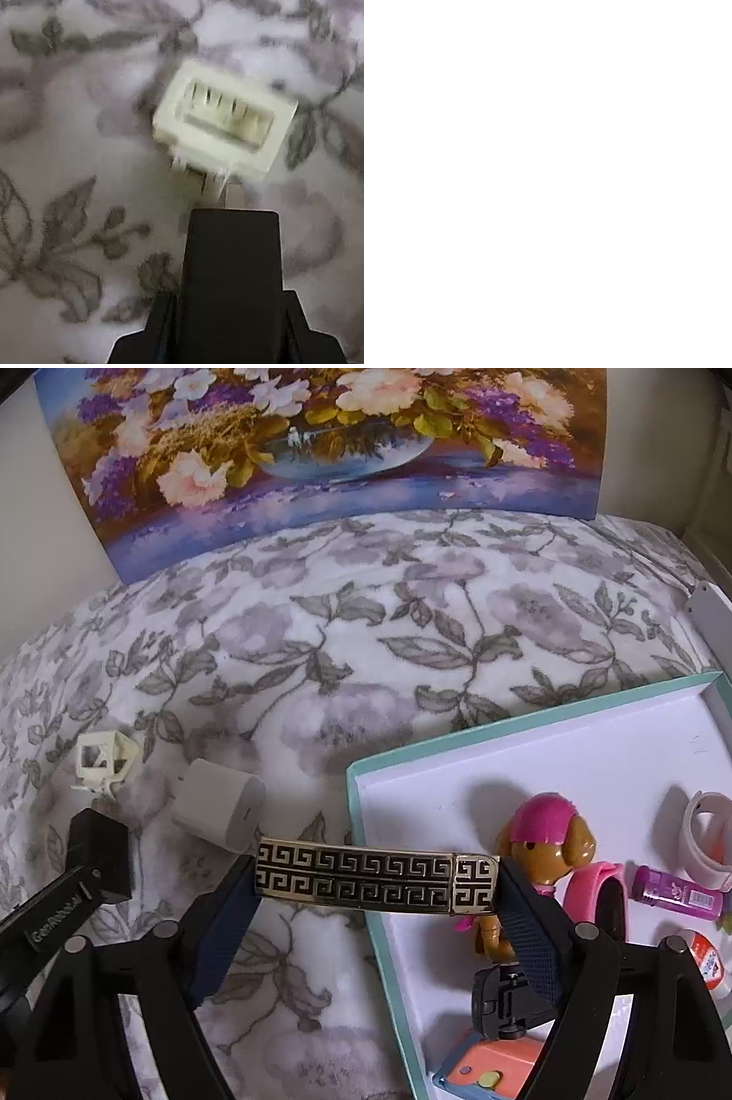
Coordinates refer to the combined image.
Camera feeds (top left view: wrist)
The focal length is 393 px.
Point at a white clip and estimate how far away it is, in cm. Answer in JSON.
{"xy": [223, 124], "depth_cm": 15.3}
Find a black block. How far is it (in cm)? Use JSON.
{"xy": [226, 293], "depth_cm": 10.1}
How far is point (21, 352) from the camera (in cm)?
13.1
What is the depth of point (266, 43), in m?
0.20
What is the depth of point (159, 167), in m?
0.17
